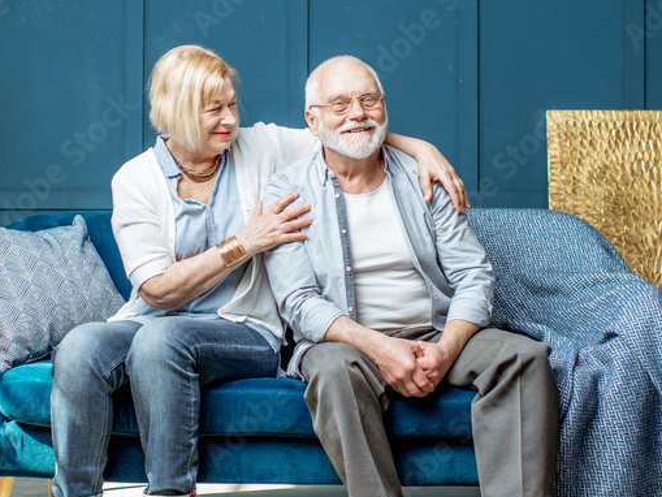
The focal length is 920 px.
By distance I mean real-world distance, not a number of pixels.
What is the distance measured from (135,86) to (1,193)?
26.0 inches

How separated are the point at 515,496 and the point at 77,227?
5.05 feet

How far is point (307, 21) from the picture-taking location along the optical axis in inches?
140

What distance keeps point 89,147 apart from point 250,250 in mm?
1563

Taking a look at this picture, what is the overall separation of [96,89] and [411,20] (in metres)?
1.25

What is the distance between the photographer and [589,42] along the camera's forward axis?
3578 millimetres

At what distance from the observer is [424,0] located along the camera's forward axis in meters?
3.56

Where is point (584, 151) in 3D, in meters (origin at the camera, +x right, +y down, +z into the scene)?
(0.99, -0.38, 3.56)

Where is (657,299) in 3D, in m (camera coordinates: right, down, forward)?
(0.79, 0.12, 2.21)

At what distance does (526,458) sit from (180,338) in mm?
815

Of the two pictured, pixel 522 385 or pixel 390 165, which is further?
pixel 390 165

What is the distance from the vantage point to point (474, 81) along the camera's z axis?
3.56 metres

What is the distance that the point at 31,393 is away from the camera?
220 cm

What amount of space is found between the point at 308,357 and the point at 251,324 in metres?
0.26

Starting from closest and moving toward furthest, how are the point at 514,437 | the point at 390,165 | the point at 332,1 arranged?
the point at 514,437
the point at 390,165
the point at 332,1

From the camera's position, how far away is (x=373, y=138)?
7.55 ft

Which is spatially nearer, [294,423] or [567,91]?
[294,423]

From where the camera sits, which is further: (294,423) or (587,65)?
(587,65)

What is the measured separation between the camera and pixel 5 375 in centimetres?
226

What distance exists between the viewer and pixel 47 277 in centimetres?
252

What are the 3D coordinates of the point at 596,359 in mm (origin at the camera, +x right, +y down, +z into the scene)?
(620, 259, 2152)

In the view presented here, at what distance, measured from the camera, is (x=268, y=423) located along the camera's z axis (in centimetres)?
216

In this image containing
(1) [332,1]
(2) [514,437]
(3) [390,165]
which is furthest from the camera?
(1) [332,1]
